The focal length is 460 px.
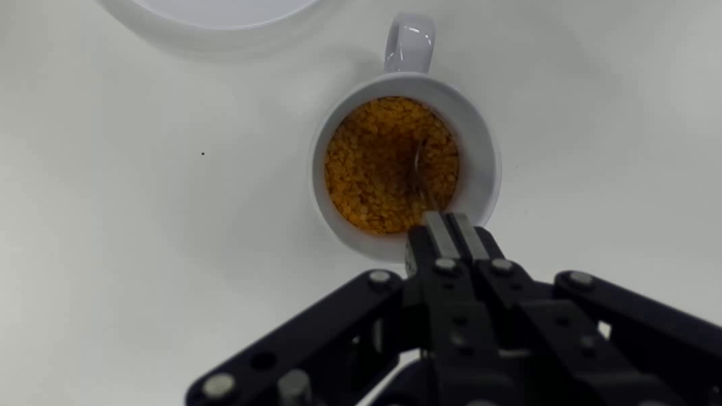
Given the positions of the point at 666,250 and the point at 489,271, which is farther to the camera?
the point at 666,250

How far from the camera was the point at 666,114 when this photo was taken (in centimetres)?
31.3

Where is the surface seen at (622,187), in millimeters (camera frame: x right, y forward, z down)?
(179, 318, -11)

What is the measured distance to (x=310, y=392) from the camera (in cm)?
8.8

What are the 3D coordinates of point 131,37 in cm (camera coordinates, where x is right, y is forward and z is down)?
(-14.5, 28.7, -10.5)

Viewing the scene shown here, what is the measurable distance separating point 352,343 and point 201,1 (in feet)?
0.829

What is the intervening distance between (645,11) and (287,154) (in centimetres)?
25.3

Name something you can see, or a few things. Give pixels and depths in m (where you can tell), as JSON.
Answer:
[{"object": "white plate", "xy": [219, 15], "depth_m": 0.279}, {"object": "thin metal utensil", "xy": [425, 191]}]

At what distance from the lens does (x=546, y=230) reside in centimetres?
32.0

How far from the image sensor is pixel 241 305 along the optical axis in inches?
12.36

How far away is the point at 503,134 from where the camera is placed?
0.310 metres

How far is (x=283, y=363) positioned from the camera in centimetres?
9.0

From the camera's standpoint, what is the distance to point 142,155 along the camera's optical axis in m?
0.297

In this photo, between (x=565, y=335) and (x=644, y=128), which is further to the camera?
(x=644, y=128)

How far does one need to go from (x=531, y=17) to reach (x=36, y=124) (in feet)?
1.069

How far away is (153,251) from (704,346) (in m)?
0.294

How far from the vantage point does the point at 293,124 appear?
30.0cm

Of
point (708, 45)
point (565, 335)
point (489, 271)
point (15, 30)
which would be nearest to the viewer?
point (565, 335)
